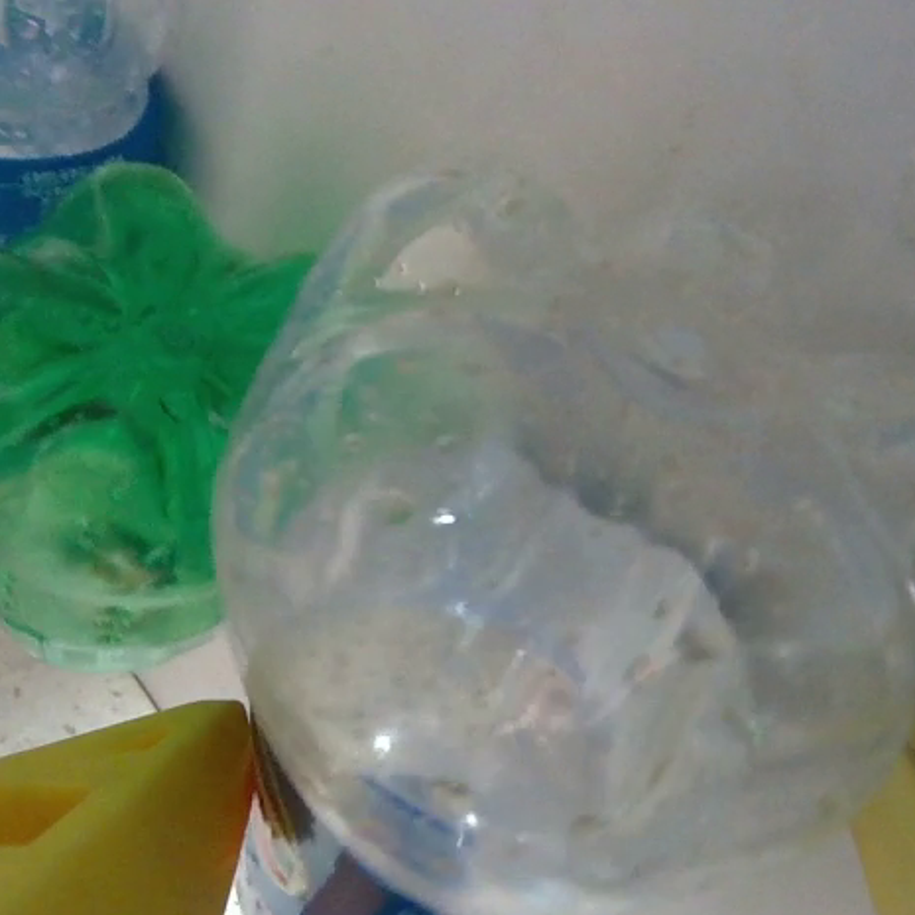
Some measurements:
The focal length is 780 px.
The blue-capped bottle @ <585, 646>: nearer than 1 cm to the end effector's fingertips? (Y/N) N.
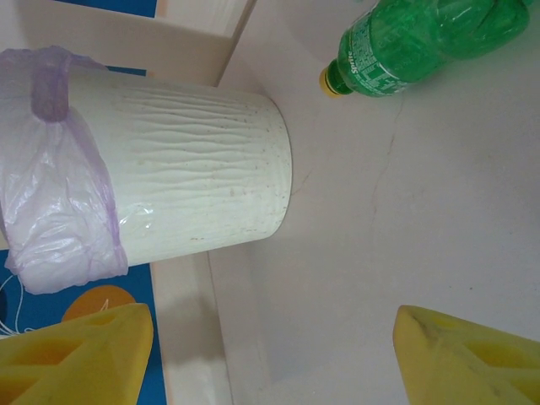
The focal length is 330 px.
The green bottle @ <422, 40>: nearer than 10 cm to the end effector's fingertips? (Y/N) N.
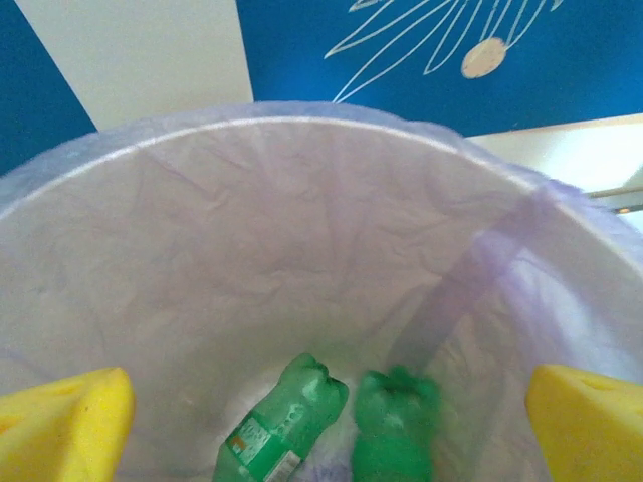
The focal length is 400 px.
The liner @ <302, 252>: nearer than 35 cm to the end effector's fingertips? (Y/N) Y.
